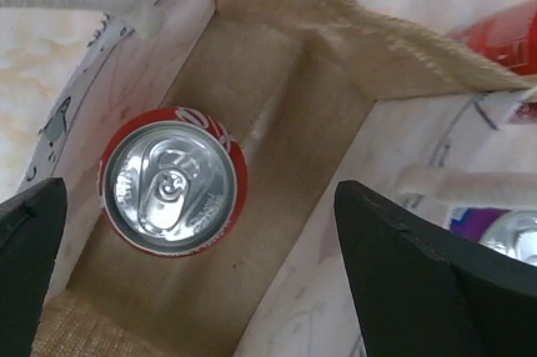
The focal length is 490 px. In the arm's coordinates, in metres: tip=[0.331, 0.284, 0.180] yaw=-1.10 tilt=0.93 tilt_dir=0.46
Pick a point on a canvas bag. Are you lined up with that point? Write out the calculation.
Canvas bag: pixel (261, 46)
Going straight down, the gripper lands at: (200, 175)
Error right in the picture ≈ 0.038 m
Error up in the picture ≈ 0.075 m
Picture right, in the arm's axes = (cos(yaw), sin(yaw)) = (cos(-1.10), sin(-1.10)) = (0.454, -0.891)
Picture up, in the arm's axes = (-sin(yaw), cos(yaw)) = (0.891, 0.454)
Move = error right × picture right + error up × picture up = 0.038 × (0.454, -0.891) + 0.075 × (0.891, 0.454) = (0.084, 0.000) m
Goal = tip + move = (0.331, 0.284) + (0.084, 0.000) = (0.415, 0.284) m
Distance to move = √(0.084² + 0.000²) = 0.084 m
Lined up (within 0.02 m)? 0.084 ≥ 0.02, so no
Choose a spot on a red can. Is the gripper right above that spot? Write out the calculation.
Red can: pixel (172, 167)
Going straight down, the gripper lands at: (200, 175)
Error right in the picture ≈ -0.011 m
Error up in the picture ≈ 0.003 m
Picture right, in the arm's axes = (cos(yaw), sin(yaw)) = (cos(-1.10), sin(-1.10)) = (0.454, -0.891)
Picture up, in the arm's axes = (-sin(yaw), cos(yaw)) = (0.891, 0.454)
Move = error right × picture right + error up × picture up = -0.011 × (0.454, -0.891) + 0.003 × (0.891, 0.454) = (-0.002, 0.011) m
Goal = tip + move = (0.331, 0.284) + (-0.002, 0.011) = (0.329, 0.295) m
Distance to move = √((-0.002)² + 0.011²) = 0.011 m
Lined up (within 0.02 m)? 0.011 < 0.02, so yes
